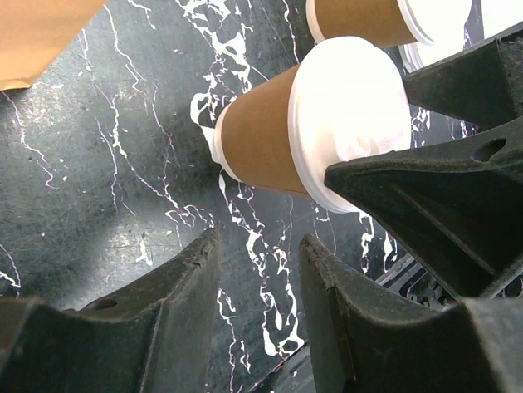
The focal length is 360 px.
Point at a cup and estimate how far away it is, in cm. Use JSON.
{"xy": [323, 116], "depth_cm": 15.9}
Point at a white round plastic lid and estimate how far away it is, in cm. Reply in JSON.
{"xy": [347, 106], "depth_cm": 16.5}
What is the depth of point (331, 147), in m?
0.162
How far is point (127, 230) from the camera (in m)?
0.205
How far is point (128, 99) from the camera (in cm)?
20.2
